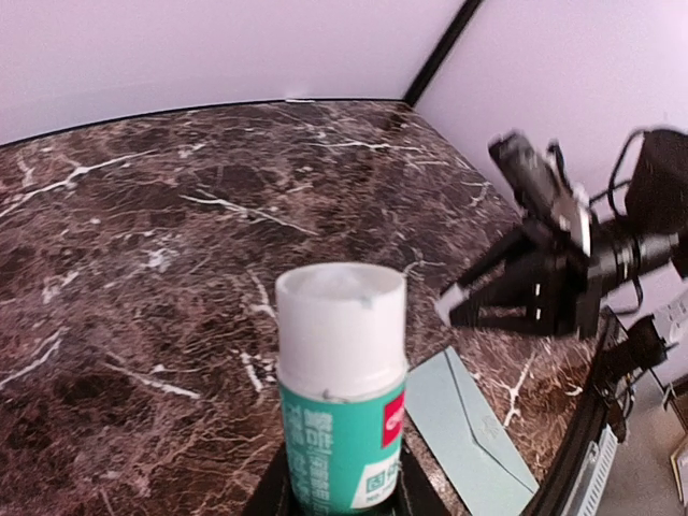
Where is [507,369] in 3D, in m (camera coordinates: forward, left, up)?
(0.442, -0.231, -0.146)

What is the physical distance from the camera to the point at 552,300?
22.7 cm

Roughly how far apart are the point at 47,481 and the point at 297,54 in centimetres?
67.6

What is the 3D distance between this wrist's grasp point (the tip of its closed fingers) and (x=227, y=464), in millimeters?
213

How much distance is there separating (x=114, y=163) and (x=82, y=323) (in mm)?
211

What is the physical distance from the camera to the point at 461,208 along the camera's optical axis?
2.101ft

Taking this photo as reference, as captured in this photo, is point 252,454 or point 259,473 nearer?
point 259,473

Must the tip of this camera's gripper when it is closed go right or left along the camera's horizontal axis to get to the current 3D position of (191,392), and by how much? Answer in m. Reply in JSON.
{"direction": "left", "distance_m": 0.121}

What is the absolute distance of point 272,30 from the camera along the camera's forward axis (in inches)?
19.94

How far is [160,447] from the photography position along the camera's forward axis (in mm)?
240

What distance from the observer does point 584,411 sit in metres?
0.456

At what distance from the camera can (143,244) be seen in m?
0.339

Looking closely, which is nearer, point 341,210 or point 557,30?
point 341,210

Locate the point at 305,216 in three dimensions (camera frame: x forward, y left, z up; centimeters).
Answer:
(45.9, 3.6, 5.4)

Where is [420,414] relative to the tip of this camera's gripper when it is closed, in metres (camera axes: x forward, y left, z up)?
(0.257, -0.085, -0.104)

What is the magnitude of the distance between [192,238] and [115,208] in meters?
0.096

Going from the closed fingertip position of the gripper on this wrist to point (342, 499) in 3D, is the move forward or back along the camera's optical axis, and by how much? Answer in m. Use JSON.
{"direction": "back", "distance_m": 0.032}

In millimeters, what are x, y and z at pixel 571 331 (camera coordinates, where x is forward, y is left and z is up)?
(220, -166, -50)

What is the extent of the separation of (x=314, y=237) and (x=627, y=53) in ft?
2.425

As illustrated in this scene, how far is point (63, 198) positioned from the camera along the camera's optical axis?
324 mm

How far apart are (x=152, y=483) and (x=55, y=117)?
0.459 meters

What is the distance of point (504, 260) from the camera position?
275 mm

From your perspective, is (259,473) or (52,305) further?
(52,305)

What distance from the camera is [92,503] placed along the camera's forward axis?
0.618ft

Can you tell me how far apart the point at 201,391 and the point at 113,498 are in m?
0.118

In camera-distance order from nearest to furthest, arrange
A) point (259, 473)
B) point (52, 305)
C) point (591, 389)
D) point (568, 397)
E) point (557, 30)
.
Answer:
point (259, 473) → point (52, 305) → point (568, 397) → point (591, 389) → point (557, 30)

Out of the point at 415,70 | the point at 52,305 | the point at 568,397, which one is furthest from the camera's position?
the point at 415,70
